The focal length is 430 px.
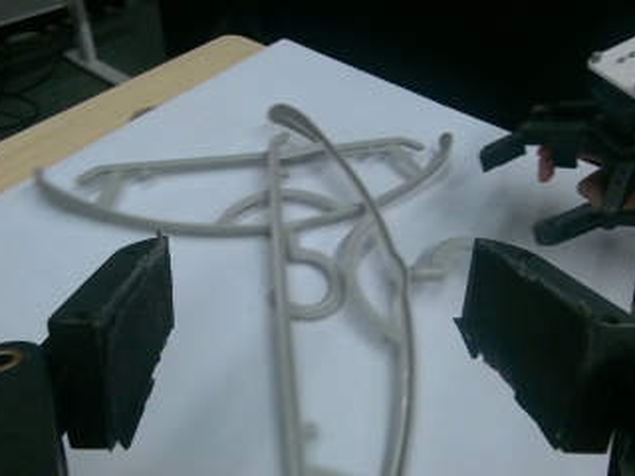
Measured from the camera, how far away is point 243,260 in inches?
14.12

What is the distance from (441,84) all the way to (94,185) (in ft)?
2.491

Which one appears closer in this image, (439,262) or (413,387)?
(413,387)

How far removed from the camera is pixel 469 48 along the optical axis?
0.850 m

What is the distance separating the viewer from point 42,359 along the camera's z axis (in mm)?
59

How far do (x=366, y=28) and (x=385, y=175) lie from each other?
2.156 feet

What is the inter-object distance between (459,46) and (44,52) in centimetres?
185.7

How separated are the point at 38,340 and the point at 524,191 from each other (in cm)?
47.0

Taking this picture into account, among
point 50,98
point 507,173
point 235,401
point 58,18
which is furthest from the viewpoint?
point 58,18

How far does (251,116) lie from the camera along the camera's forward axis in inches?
19.63

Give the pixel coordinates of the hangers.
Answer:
(298, 199)

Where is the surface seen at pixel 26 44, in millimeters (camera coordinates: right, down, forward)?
(-1333, -889, 1858)

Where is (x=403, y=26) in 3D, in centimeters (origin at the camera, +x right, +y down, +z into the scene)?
(17.8, -44.1, 91.3)

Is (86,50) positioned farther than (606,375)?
Yes

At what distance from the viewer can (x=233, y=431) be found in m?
0.268

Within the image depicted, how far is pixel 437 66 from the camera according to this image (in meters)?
0.909

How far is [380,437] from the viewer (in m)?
0.283

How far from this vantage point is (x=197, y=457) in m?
0.255
